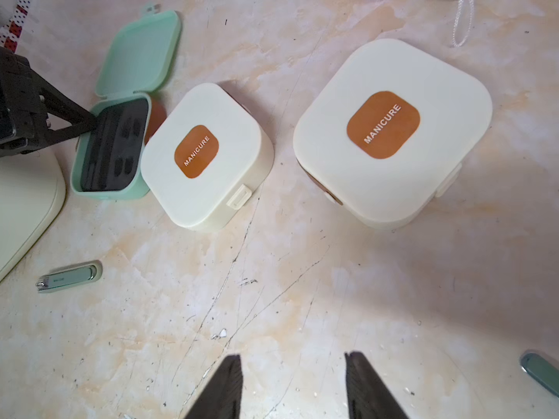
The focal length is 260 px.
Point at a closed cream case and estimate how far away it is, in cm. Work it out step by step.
Pixel: (206, 157)
Endpoints: (163, 207), (247, 112)
Span in pixels = sqrt((247 - 163)^2 + (207 - 112)^2) = 127 px
Physical span: about 10.8 cm
Depth = focal length * physical span / span in pixels = 260 * 10.8 / 127 = 22.1 cm
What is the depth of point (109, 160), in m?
0.30
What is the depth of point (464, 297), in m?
0.17
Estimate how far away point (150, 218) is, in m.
0.27
